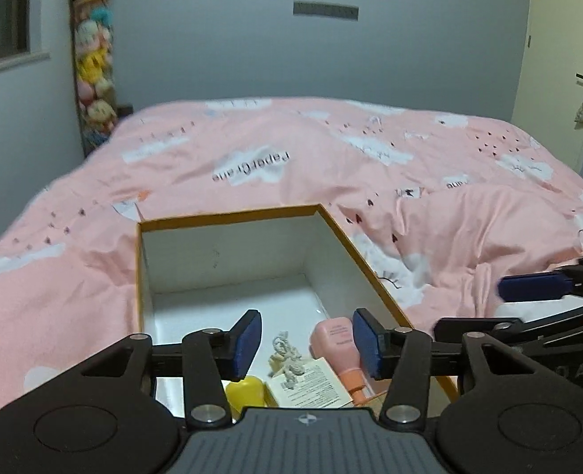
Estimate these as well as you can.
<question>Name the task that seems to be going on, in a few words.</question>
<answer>handling items in a box</answer>
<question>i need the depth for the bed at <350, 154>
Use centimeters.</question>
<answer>72.2</answer>
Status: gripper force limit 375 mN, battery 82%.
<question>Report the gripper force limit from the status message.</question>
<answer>375 mN</answer>
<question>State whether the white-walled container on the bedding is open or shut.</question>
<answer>open</answer>
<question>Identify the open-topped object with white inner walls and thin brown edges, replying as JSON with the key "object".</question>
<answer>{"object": "box"}</answer>
